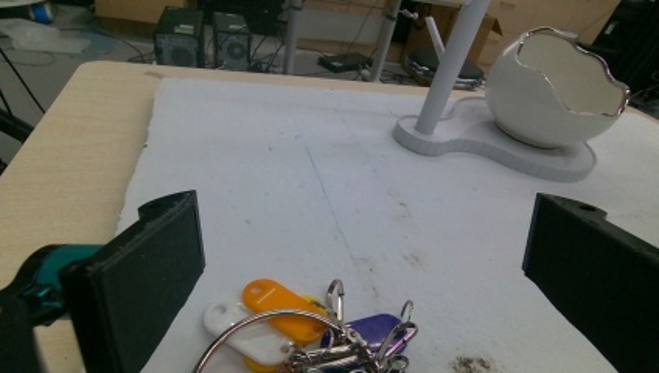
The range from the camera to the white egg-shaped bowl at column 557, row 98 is 0.32 m.
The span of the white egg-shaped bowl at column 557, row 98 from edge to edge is 0.12 m.
